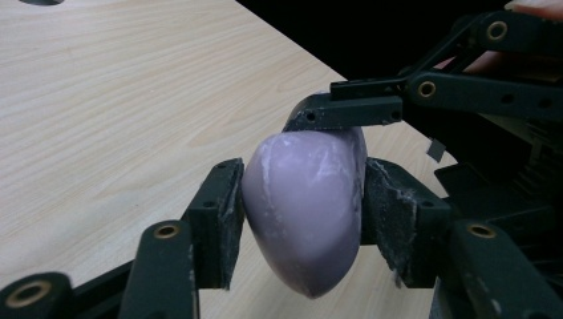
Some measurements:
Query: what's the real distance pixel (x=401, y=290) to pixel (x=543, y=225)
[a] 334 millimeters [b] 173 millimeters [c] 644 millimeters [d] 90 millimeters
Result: b
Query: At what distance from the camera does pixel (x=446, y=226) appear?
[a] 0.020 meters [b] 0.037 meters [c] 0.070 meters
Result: c
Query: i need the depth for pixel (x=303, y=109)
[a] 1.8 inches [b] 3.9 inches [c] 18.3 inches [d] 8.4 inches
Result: b
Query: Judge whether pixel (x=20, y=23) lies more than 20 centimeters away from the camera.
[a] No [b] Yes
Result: b
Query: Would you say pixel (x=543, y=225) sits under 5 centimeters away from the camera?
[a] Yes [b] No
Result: b
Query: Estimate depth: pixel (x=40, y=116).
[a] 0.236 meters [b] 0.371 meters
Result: a
